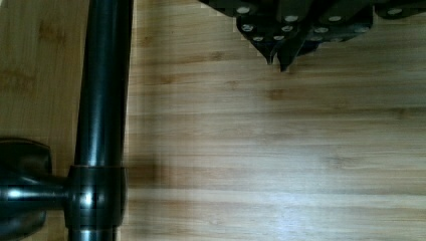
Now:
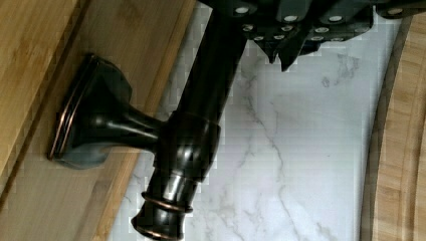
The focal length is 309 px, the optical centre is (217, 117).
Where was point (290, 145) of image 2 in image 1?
out of view
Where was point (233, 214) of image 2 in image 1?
out of view
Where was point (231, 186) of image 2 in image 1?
out of view
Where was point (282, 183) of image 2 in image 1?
out of view
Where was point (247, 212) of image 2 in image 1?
out of view
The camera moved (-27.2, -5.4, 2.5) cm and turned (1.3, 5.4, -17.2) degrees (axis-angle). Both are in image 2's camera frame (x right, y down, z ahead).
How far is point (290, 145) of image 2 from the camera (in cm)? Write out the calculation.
In image 1: out of view, so can't triangulate
Depth by eye ≈ 22.3 cm
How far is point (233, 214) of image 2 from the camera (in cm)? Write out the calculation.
In image 1: out of view, so can't triangulate
Depth by eye ≈ 21.6 cm
